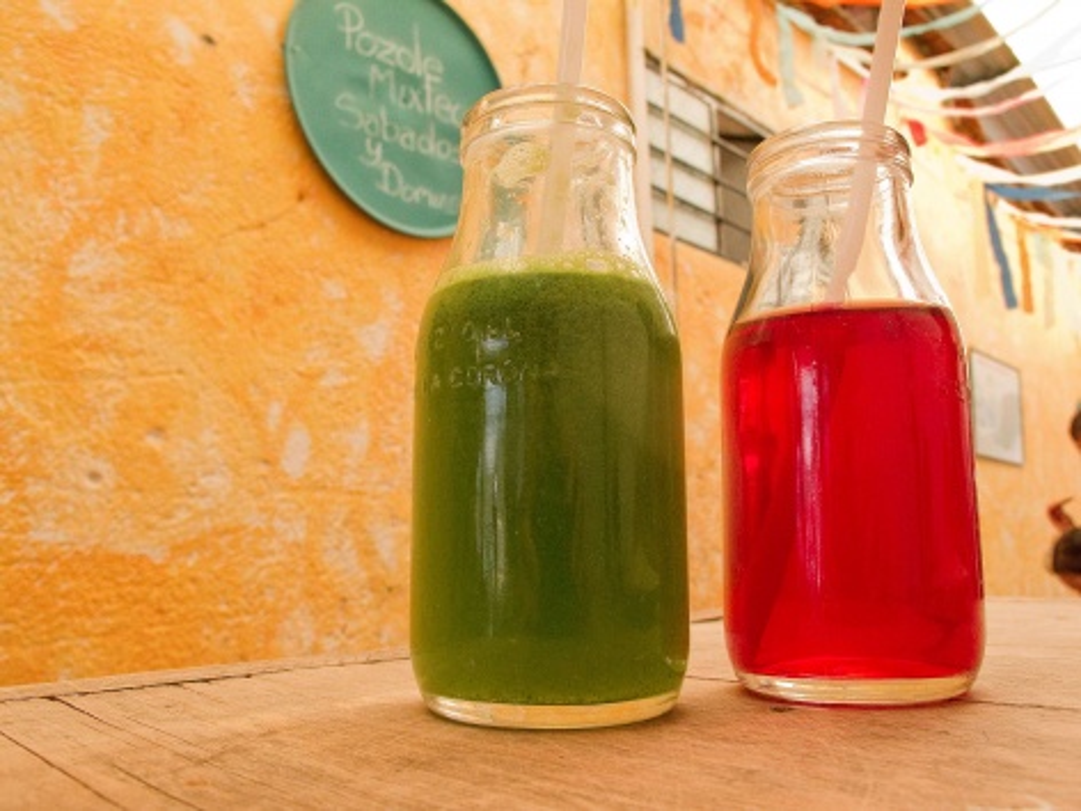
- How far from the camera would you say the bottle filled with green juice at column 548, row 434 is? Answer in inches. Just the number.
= 12.8
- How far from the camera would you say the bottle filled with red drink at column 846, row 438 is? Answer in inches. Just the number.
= 13.5
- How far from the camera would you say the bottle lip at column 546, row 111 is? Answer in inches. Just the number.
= 13.9
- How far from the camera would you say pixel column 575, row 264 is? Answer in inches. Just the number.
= 13.3
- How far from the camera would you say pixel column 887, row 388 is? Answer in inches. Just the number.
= 13.6
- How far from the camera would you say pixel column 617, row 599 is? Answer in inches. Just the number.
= 12.7
